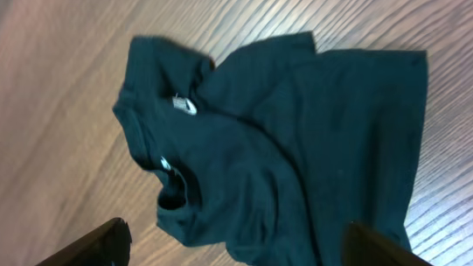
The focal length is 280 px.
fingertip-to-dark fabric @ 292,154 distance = 22.8 cm
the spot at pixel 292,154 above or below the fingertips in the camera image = above
